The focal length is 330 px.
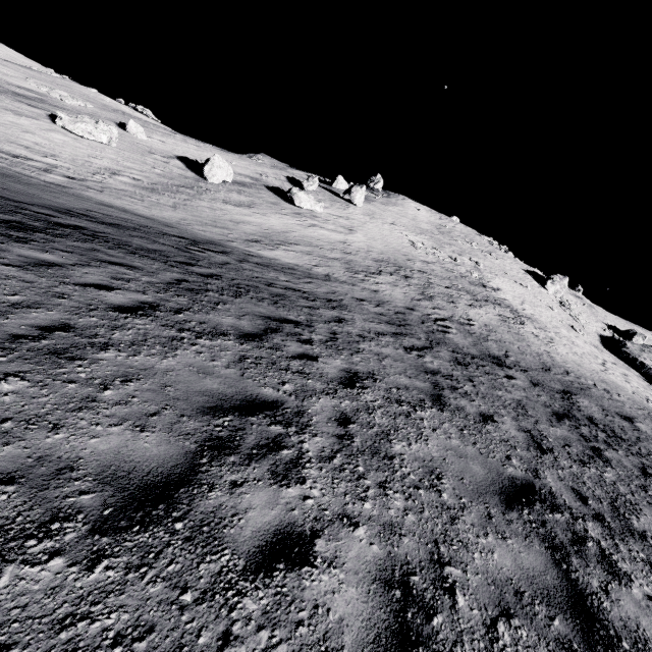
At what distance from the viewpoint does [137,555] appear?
7.22 feet

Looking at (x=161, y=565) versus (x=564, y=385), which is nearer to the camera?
(x=161, y=565)

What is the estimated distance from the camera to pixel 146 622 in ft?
6.22

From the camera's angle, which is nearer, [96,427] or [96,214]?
[96,427]

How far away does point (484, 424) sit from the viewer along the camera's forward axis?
21.9 feet

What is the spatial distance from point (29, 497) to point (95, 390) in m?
1.39

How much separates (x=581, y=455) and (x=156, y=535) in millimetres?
8204

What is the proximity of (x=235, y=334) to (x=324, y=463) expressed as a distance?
3.40 meters

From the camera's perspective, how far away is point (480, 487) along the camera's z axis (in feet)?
14.8

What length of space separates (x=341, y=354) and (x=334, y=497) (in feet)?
14.2

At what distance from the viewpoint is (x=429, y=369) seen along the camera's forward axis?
29.0 feet

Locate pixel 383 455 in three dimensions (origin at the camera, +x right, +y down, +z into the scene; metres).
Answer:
(0.77, 1.73, 4.35)

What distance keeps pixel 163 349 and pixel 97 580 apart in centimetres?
324

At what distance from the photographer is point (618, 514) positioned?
17.0 feet

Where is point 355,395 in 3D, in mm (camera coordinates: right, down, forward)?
(509, 1223, 5715)

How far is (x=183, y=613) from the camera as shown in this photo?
200cm

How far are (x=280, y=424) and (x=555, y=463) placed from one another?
17.9ft

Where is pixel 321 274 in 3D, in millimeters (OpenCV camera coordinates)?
(-238, -2673, 16938)

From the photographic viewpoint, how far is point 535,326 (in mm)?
24062

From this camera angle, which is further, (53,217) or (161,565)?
(53,217)

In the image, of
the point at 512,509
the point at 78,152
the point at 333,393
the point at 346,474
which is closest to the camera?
the point at 346,474

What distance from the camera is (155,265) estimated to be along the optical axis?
28.6 feet

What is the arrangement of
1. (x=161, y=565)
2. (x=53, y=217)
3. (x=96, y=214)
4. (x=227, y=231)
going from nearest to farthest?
(x=161, y=565), (x=53, y=217), (x=96, y=214), (x=227, y=231)
